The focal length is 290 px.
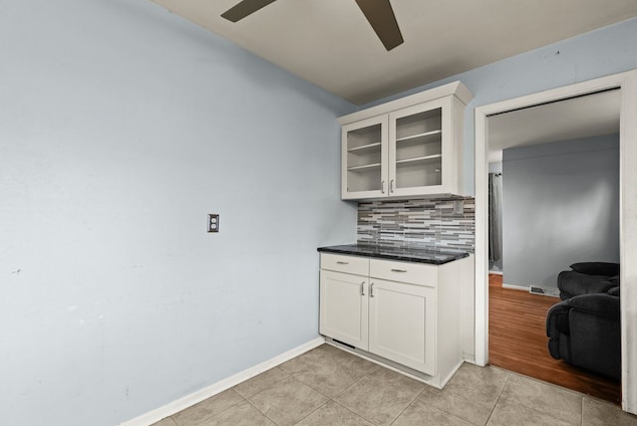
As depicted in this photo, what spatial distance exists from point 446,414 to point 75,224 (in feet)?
7.55

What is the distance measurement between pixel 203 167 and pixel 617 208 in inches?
213

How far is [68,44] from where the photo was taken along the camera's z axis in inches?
56.0

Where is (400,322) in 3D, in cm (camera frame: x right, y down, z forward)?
(61, 81, 213)

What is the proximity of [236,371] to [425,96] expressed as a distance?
2.51 meters

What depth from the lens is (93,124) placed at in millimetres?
1490

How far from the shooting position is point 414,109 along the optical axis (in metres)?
2.37

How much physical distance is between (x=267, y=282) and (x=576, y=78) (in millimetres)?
2626

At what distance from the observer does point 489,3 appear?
65.6 inches

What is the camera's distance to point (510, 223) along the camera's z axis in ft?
16.6

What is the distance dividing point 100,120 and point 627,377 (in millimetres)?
3374

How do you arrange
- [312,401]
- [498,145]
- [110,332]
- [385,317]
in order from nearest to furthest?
[110,332], [312,401], [385,317], [498,145]

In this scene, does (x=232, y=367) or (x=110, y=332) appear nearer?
(x=110, y=332)

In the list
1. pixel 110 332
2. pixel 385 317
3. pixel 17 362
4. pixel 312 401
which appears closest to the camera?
pixel 17 362

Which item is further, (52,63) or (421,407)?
(421,407)

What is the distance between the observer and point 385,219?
299 centimetres

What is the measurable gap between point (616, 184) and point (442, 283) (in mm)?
3914

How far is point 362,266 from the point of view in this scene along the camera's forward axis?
2.37 m

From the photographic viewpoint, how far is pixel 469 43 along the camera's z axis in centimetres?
205

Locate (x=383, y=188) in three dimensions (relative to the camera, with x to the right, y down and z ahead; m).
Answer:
(0.59, -0.22, 2.60)

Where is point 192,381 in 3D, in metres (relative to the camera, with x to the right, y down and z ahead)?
(-0.80, 1.07, 1.83)

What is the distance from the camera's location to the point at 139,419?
1.60 m
